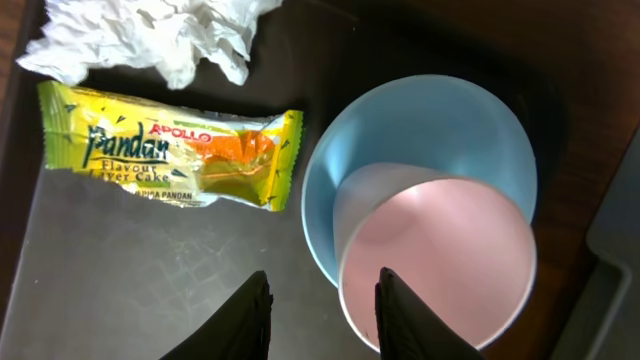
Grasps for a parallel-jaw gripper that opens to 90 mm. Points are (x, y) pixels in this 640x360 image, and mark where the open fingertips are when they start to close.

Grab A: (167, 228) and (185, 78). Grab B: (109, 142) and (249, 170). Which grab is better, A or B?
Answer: A

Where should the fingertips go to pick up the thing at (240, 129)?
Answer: [[177, 222], [185, 86]]

